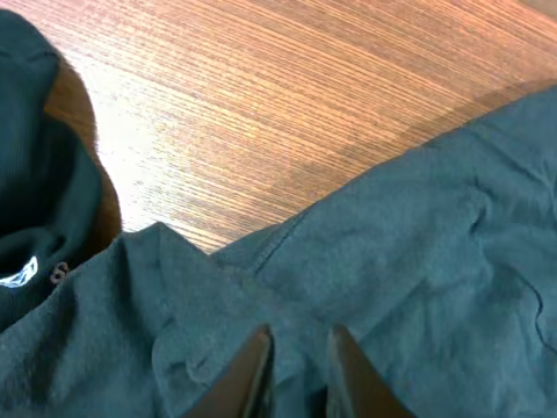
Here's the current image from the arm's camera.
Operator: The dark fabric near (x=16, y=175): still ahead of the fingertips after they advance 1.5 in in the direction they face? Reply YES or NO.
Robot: YES
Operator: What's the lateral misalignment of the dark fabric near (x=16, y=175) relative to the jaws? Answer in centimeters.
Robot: left by 11.6
